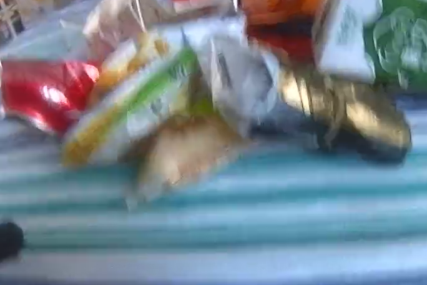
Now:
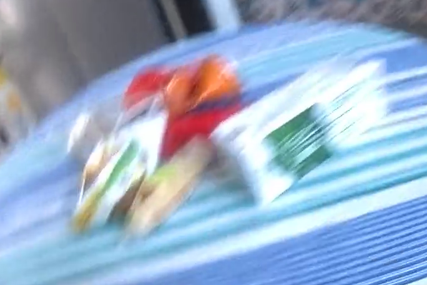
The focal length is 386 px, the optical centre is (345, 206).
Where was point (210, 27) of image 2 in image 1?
out of view
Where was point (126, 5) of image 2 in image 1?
out of view
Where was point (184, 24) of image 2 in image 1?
out of view
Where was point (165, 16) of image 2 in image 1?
out of view
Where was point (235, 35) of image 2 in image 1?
out of view
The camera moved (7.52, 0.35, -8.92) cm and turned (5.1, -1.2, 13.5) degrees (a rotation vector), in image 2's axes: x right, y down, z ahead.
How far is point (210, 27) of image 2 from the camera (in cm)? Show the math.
Same point in image 1: out of view, so can't triangulate
Estimated depth ≈ 85.6 cm
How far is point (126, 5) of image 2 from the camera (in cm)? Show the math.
Same point in image 1: out of view, so can't triangulate
Estimated depth ≈ 82.1 cm
